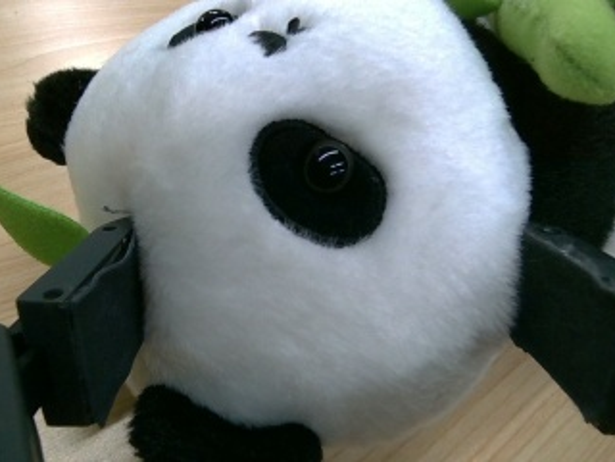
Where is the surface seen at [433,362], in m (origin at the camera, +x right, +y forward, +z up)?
(0.024, 0.080, -0.025)

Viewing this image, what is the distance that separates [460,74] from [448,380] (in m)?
0.06

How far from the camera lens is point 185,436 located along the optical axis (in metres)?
0.08

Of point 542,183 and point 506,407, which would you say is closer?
point 542,183

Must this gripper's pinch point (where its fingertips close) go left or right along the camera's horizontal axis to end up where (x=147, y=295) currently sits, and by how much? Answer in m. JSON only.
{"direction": "left", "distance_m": 0.036}

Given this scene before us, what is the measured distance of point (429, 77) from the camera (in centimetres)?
7.7

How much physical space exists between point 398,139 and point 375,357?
0.04 m

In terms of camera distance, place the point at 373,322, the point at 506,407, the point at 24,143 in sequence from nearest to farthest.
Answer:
1. the point at 373,322
2. the point at 506,407
3. the point at 24,143

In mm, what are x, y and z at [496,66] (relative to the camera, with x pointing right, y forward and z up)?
(38, 86, 33)

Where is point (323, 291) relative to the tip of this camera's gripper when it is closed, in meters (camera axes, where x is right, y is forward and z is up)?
(0.001, -0.039, -0.003)

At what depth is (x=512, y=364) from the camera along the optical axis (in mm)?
171

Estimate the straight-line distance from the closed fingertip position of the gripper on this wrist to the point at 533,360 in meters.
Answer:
0.12

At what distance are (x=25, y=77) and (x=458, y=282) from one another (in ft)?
0.80

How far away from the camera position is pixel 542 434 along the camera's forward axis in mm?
155

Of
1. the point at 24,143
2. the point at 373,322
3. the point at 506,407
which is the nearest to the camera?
the point at 373,322

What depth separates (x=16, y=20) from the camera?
0.25 m

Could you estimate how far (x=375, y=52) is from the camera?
7.6cm

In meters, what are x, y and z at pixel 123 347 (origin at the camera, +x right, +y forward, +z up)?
(-0.036, 0.079, -0.023)

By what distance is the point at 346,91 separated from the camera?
7.5 centimetres

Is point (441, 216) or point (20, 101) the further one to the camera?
point (20, 101)

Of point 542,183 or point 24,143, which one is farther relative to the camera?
point 24,143

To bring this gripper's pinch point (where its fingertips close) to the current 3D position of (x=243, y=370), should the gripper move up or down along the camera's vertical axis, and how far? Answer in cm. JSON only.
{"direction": "down", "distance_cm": 1.8}

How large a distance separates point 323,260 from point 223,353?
0.085 ft

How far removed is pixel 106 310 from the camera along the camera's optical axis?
0.07 meters

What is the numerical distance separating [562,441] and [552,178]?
11.6cm

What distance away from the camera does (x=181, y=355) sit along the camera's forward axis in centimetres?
8.3

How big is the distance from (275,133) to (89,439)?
11.0 cm
